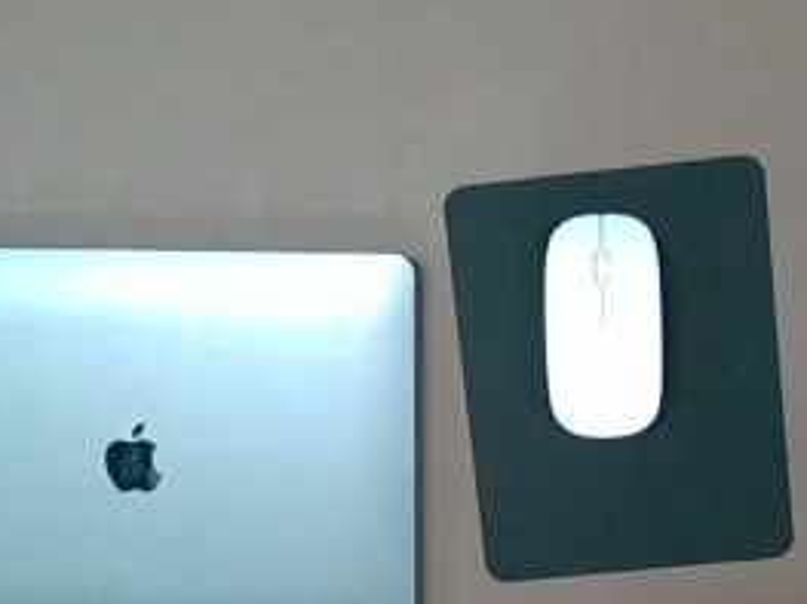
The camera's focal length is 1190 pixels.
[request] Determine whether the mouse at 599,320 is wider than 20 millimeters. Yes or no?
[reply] Yes
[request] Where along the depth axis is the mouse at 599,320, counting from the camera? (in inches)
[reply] Approx. 23.5 inches
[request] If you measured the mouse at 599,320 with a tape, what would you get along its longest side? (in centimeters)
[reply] Approx. 11.0 centimeters
